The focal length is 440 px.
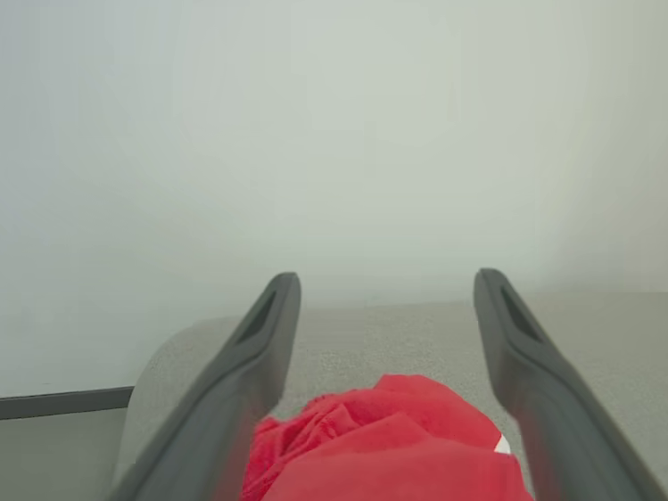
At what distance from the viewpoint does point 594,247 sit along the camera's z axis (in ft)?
2.810

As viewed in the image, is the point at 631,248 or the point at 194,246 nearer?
the point at 194,246

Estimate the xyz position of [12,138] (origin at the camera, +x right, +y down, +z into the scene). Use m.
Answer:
(-0.394, -0.137, 0.569)

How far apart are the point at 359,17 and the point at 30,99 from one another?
1.353 ft

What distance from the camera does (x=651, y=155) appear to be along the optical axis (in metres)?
0.772

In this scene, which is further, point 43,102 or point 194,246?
point 194,246

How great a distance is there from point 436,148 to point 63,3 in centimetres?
50.3

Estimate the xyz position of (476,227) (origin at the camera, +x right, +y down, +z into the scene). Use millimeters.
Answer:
(254, -40, 773)

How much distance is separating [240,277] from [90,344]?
0.266 meters

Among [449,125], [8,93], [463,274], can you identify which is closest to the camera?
[8,93]

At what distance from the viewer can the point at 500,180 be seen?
2.409 ft

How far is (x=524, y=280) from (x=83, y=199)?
0.767 meters

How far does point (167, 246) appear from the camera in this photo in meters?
0.681

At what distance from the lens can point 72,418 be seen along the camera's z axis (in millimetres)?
724

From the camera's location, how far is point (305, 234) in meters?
0.718

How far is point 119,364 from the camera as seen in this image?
767mm

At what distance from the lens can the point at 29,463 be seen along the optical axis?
0.641 meters

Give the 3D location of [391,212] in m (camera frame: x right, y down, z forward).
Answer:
(0.095, -0.061, 0.727)

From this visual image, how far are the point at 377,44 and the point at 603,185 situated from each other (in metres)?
0.501

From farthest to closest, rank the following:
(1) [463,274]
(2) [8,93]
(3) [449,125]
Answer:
(1) [463,274] > (3) [449,125] > (2) [8,93]

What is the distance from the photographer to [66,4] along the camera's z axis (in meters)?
0.514

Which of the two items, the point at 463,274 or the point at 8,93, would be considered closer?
the point at 8,93

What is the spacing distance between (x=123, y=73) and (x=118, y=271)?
285 millimetres
